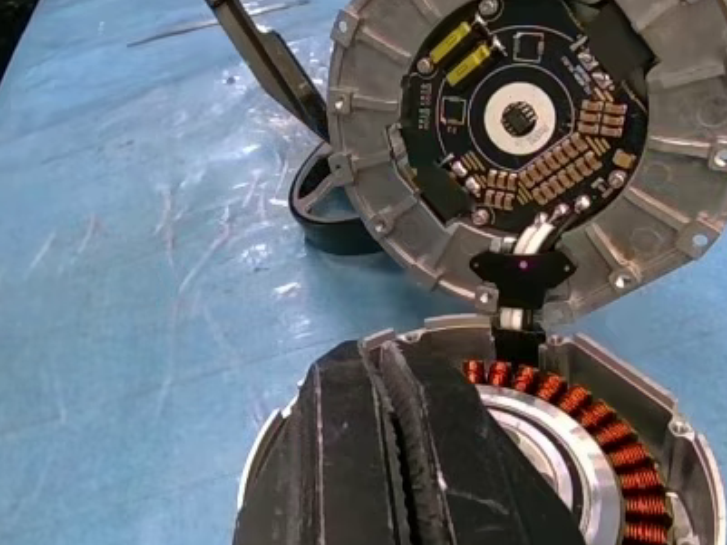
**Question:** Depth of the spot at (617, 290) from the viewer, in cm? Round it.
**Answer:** 17

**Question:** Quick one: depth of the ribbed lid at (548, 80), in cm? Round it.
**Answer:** 16

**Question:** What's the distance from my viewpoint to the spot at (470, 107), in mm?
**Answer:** 174

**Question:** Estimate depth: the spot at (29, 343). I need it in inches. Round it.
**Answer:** 10

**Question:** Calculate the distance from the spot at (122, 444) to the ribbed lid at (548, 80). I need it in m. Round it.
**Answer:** 0.16

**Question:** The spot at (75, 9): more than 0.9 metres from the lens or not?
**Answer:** no

